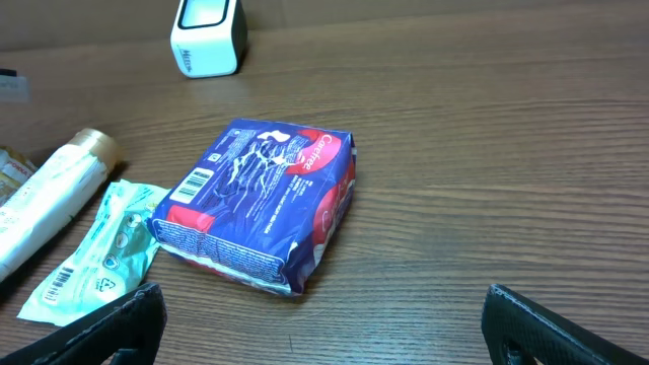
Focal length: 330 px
Prompt: How far from the camera would you say the spot at (353,212) is?
Response: 279 mm

Prompt: How far from the camera would you say the spot at (300,154) is?
Response: 250 mm

Prompt: How far from the camera would you say the spot at (429,333) is?
Response: 206 mm

Prompt: How far from the camera would you say the spot at (220,208) is?
Response: 223 mm

Prompt: How far from the camera would you say the spot at (246,76) is?
Response: 469 mm

